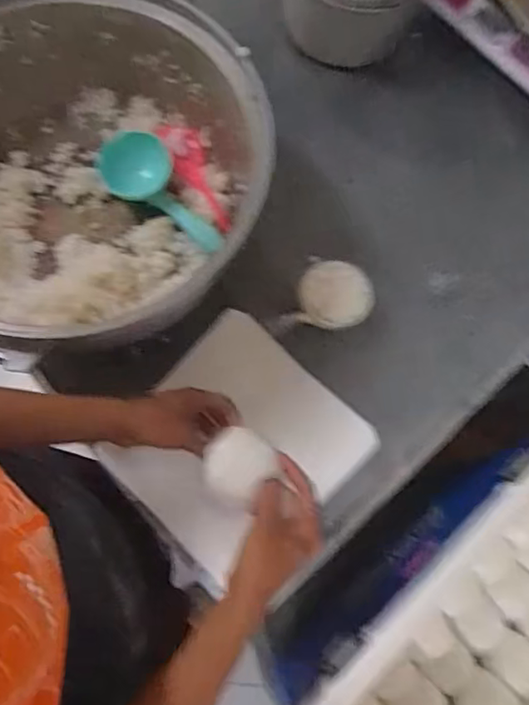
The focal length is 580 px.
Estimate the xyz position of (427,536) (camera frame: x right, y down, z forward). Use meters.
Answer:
(0.206, 0.236, 0.777)

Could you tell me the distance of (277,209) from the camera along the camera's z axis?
951 millimetres

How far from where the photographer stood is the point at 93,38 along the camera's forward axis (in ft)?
2.48

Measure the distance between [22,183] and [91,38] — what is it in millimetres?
217

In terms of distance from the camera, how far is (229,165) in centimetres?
80.2

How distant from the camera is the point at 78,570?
57.2 cm

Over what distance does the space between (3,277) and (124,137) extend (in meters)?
0.26

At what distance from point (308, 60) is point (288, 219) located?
258 millimetres

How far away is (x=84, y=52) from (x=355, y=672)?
83.4cm

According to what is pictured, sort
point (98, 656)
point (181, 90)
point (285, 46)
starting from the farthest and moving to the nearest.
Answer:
point (285, 46), point (181, 90), point (98, 656)

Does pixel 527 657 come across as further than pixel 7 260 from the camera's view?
Yes

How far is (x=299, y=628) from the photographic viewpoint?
0.80 m

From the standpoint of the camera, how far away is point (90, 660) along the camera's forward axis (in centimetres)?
53.3

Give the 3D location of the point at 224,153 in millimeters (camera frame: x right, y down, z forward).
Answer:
(-59, -278, 799)

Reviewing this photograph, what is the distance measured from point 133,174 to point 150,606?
21.82 inches

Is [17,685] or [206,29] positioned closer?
[17,685]

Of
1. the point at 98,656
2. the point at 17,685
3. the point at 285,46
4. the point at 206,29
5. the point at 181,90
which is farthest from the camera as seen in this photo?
the point at 285,46

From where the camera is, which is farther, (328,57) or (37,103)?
(328,57)

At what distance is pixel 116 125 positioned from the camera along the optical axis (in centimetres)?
86.0

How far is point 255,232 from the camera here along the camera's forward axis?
3.143 ft

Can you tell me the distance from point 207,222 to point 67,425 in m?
0.36

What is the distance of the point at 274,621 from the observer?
0.81 metres

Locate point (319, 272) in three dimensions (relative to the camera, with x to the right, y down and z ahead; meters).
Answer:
(0.069, -0.108, 0.780)
